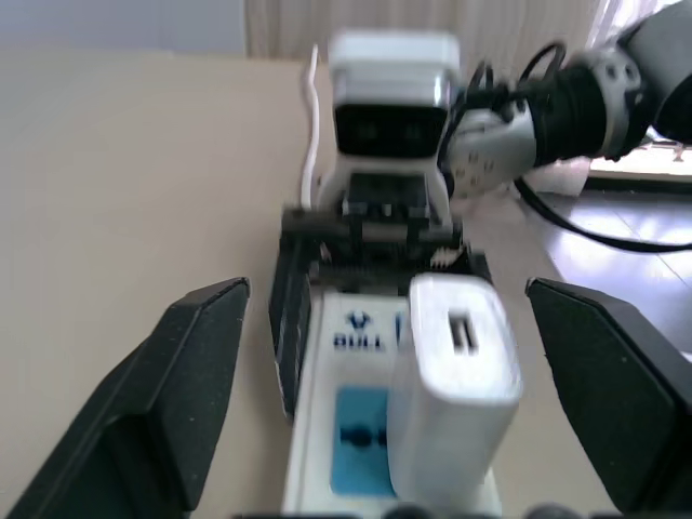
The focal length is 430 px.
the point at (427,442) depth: 9.9 centimetres
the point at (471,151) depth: 24.7 centimetres
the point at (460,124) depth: 24.1 centimetres
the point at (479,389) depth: 8.9 centimetres
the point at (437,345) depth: 9.8 centimetres
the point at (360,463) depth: 12.3 centimetres
